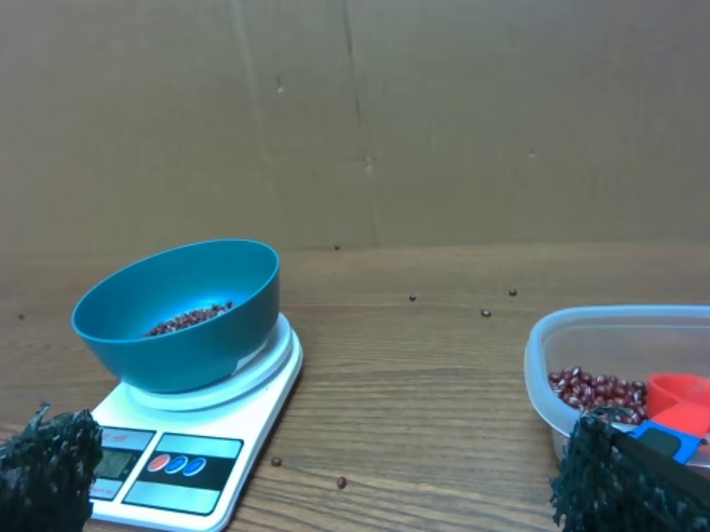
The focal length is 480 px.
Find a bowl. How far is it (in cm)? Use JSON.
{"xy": [176, 314], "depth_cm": 46.4}
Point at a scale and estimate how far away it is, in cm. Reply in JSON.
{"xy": [187, 452], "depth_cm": 33.3}
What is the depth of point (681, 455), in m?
0.19
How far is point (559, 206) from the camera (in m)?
0.56
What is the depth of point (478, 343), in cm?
42.7
